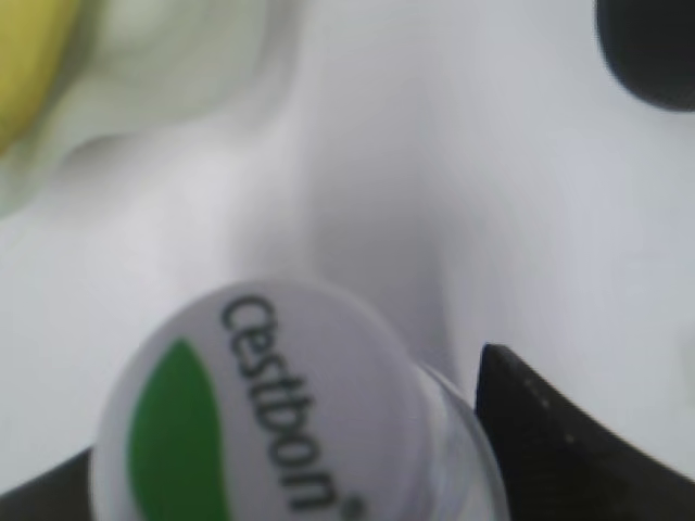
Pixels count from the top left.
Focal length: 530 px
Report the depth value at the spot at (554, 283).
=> Approximately 8.4 inches.
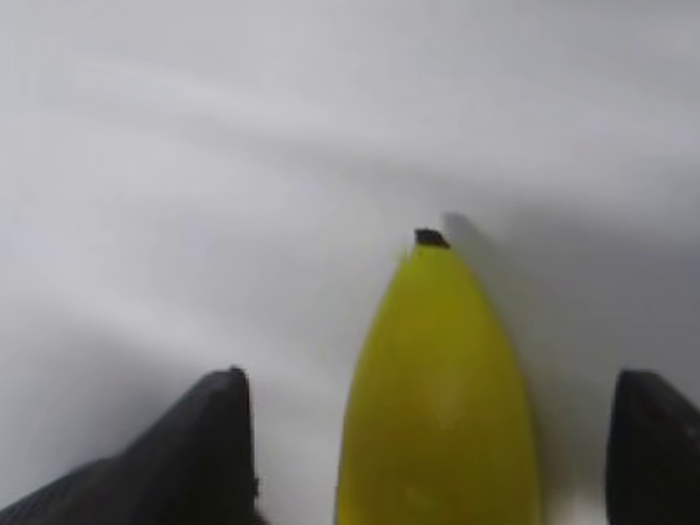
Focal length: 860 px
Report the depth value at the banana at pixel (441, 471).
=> Approximately 5.2 inches.
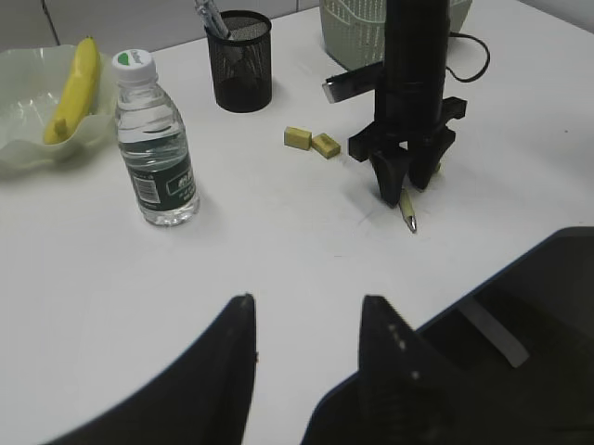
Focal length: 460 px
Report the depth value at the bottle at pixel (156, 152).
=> Approximately 15.5 inches.
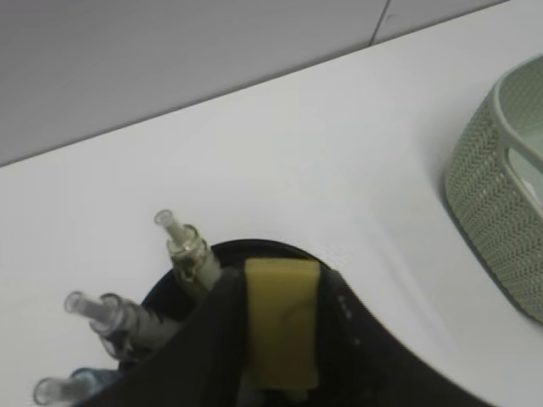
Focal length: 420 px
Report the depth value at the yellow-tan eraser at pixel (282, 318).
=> Approximately 4.2 inches.
